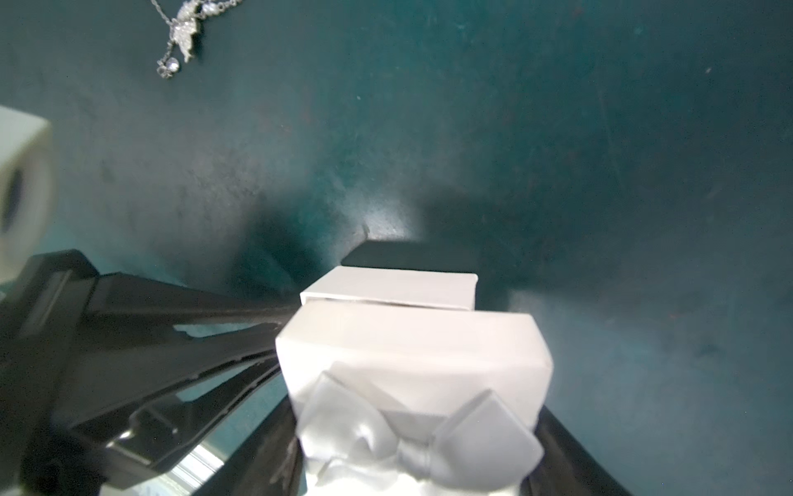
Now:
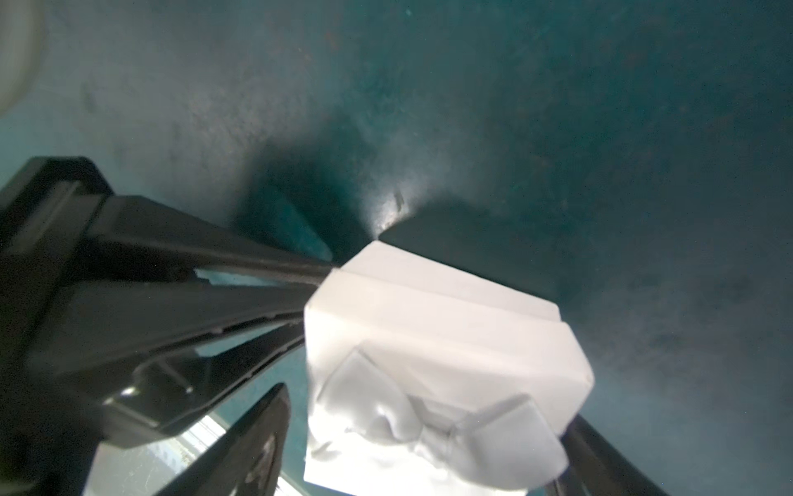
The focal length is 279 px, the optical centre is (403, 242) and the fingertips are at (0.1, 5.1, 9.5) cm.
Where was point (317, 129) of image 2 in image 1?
[298, 181]
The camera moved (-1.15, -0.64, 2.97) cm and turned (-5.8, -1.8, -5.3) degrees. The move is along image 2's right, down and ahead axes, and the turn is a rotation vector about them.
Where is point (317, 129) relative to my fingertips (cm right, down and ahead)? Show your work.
Same point in image 1: (298, 181)
Lens distortion: small, but non-square pixels can throw off triangulation
Estimated depth ≈ 11.0 cm
Right of the camera ≈ -3.4 cm
Down from the camera ≈ -4.2 cm
Offset = (right, down, depth) - fingertips = (-3.4, -4.2, 11.0) - (0.1, 5.1, 9.5) = (-3.5, -9.3, 1.5) cm
If I closed now, would that point be between the fingertips? no
